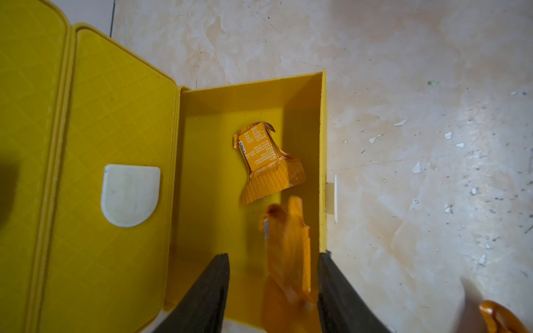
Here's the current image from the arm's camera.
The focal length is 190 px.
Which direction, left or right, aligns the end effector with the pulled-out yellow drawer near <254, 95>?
The pulled-out yellow drawer near <254, 95>? left.

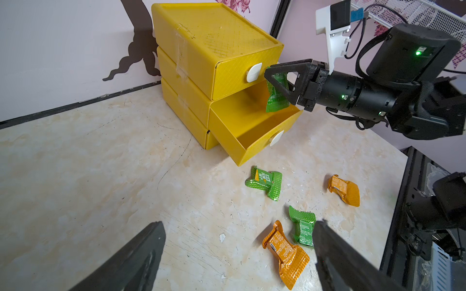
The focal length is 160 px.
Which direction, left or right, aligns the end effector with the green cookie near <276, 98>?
The green cookie near <276, 98>? right.

